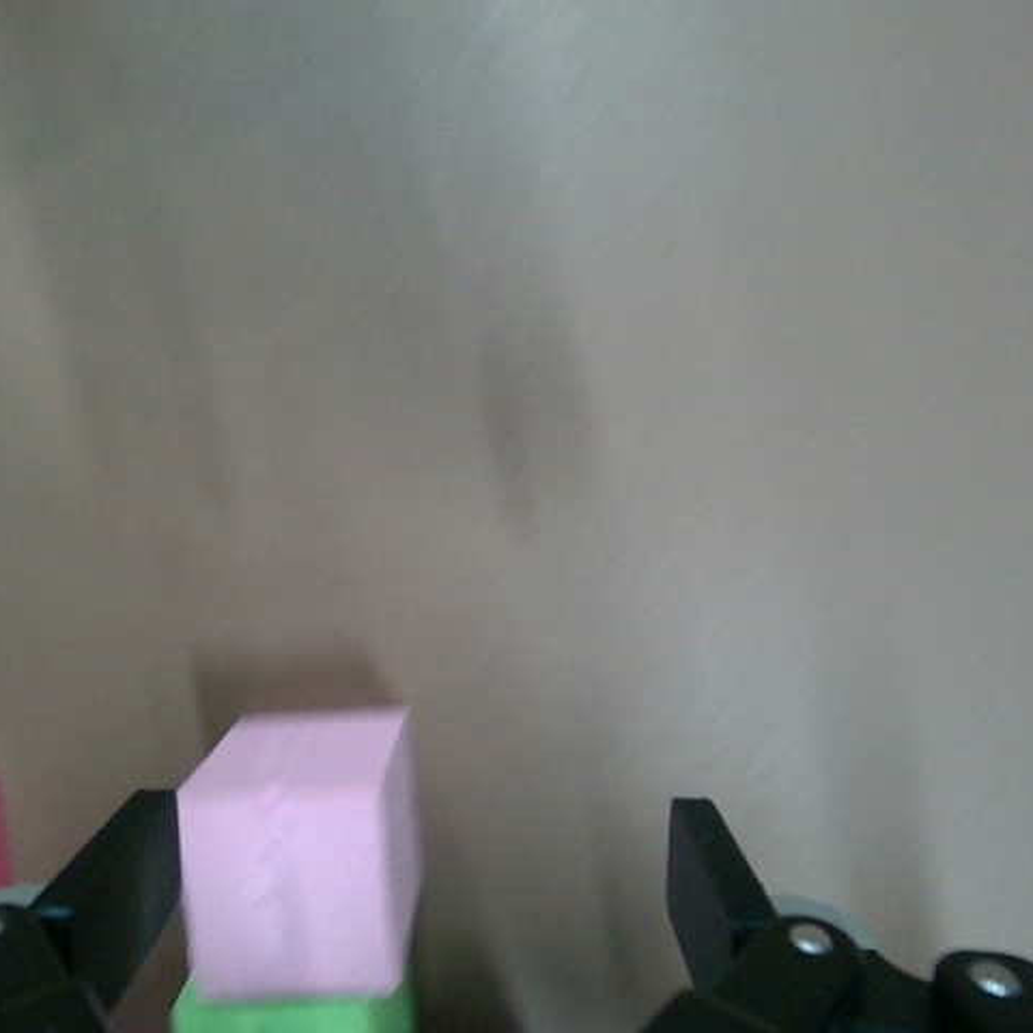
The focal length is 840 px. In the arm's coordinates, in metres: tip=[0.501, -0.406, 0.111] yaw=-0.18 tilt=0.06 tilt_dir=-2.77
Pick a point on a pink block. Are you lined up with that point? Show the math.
Pink block: at (302, 861)
Spot straight below the gripper: (465, 668)
Error right in the image ≈ -0.042 m
Error up in the image ≈ -0.037 m
Image right, in the arm's axes = (cos(yaw), sin(yaw)) = (cos(-0.18), sin(-0.18)) = (0.984, -0.179)
Image up, in the arm's axes = (-sin(yaw), cos(yaw)) = (0.179, 0.984)
Move = error right × image right + error up × image up = -0.042 × (0.984, -0.179) + (-0.037) × (0.179, 0.984) = (-0.048, -0.029) m
New position = tip + move = (0.501, -0.406) + (-0.048, -0.029) = (0.453, -0.435) m
Distance to move = √((-0.048)² + (-0.029)²) = 0.056 m
Lined up (within 0.02 m)? 0.056 ≥ 0.02, so no
